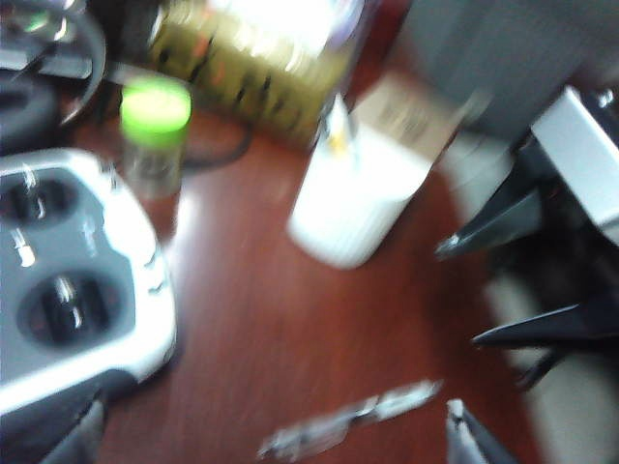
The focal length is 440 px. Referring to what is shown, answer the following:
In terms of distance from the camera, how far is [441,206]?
51.0 centimetres

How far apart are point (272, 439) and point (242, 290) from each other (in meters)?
0.114

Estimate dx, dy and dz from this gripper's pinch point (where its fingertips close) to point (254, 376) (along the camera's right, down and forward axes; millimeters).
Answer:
(-34, 61, 208)

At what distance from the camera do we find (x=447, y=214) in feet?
1.650

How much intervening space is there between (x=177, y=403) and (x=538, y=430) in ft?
0.887

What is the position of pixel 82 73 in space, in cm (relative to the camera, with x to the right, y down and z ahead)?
(-22.8, -15.5, 42.8)

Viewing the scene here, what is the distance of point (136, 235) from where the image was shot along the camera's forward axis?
0.920 ft

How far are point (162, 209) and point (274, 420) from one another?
20.1cm

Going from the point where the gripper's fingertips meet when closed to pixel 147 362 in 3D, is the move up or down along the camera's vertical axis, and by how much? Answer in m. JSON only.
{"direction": "down", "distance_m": 0.033}

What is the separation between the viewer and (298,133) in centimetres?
48.3

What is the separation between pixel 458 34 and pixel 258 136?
1.317m

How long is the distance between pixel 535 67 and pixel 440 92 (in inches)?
13.21

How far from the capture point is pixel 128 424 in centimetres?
25.9

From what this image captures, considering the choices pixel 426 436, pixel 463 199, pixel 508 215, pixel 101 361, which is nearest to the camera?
pixel 101 361

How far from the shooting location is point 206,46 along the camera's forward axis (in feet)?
1.488

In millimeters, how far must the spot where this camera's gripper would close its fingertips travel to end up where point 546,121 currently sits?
166

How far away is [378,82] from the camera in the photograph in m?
0.689

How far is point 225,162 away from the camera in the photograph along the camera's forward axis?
0.448 meters

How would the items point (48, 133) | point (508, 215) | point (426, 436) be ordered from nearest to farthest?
point (508, 215) < point (426, 436) < point (48, 133)

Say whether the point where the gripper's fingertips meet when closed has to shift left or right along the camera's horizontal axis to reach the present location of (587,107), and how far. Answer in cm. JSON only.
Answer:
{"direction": "right", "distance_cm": 11.7}

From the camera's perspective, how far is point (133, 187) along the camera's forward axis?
14.88 inches

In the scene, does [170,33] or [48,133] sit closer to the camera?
[48,133]

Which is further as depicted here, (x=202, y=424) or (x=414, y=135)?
(x=414, y=135)

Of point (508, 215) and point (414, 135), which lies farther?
point (414, 135)

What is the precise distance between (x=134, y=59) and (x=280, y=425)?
0.412 meters

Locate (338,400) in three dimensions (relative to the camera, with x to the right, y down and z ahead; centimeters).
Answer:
(1.4, 11.7, 30.8)

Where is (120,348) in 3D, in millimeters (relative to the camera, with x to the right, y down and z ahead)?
(-105, 62, 235)
